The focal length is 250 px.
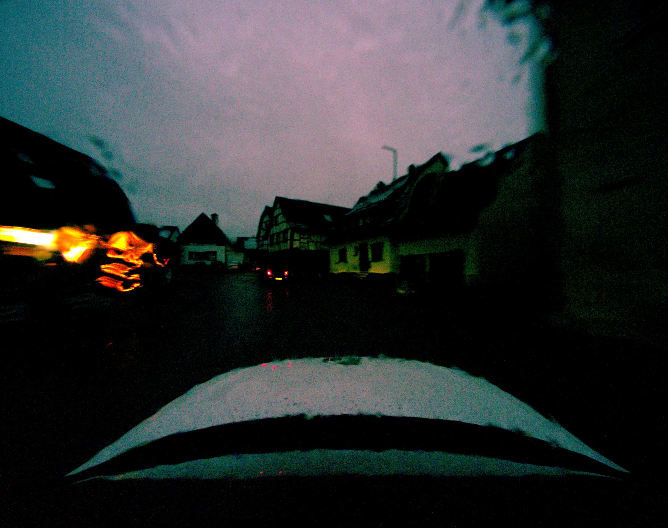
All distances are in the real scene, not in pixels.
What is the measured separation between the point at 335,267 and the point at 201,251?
29035 millimetres

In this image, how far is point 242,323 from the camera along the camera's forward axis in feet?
22.5

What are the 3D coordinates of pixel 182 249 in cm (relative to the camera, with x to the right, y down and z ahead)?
(-927, -74, 1480)

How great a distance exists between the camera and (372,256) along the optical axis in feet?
63.1

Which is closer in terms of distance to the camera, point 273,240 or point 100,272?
point 100,272

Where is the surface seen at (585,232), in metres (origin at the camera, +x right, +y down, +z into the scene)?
(3.74, -0.44, 3.79)

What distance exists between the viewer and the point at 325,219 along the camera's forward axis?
96.4ft

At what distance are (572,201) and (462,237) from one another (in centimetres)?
835

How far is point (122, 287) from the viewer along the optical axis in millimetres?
10327

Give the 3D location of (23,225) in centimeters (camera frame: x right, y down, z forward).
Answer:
(-726, -85, 575)

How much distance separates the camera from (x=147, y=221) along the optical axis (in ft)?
48.0

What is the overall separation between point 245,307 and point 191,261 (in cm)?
3934

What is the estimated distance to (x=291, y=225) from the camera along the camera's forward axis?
26033 mm

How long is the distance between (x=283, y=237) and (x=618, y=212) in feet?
86.3

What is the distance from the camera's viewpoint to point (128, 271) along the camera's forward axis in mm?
10618

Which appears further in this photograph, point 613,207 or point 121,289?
point 121,289

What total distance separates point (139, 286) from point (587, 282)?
41.7ft

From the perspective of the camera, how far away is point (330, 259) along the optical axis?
2643 cm

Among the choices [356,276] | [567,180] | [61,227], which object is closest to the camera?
[567,180]

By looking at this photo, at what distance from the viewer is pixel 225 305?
10346 mm

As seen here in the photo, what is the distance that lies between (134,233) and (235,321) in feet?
34.2

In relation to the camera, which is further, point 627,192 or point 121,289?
point 121,289

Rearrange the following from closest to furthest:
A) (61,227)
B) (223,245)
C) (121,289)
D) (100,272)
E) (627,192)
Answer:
(627,192) < (61,227) < (100,272) < (121,289) < (223,245)
